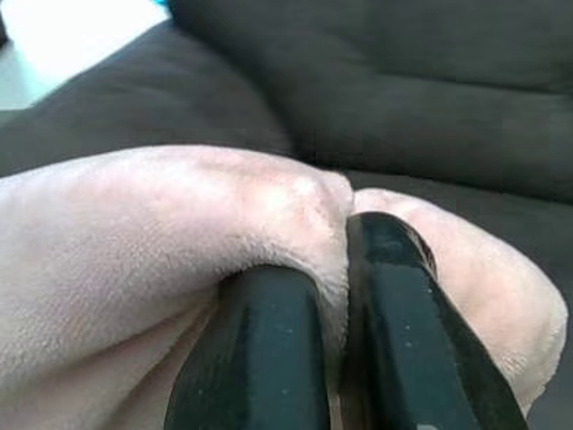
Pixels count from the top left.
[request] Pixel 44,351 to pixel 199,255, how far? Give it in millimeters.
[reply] approximately 28 mm
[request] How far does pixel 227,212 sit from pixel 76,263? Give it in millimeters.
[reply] approximately 23 mm
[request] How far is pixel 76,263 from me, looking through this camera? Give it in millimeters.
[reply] approximately 82 mm
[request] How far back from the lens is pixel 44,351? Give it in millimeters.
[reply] approximately 84 mm
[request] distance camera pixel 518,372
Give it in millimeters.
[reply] approximately 101 mm
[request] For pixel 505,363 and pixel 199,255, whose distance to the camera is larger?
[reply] pixel 505,363
